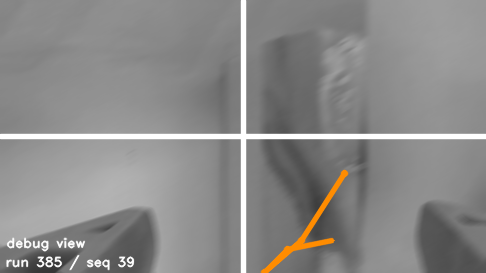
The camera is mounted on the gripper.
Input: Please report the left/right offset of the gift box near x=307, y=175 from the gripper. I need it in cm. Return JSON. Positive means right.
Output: {"right_cm": 0.6}
